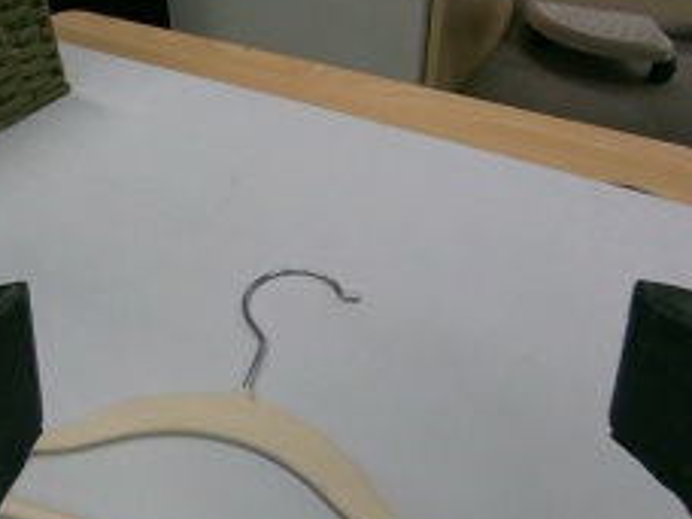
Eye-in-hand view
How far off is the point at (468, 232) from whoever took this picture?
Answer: The point at (468, 232) sits about 0.345 meters away.
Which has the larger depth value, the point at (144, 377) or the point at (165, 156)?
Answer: Farther: the point at (165, 156)
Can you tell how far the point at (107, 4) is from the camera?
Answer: 1.194 meters from the camera.
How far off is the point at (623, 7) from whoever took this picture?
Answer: About 1.304 meters.
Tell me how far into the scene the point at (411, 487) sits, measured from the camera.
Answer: It's roughly 0.236 meters from the lens.
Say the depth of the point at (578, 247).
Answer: It's 0.336 meters away.
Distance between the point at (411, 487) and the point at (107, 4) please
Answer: I'd say 1.204 meters.
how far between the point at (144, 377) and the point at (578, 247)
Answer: approx 0.215 meters
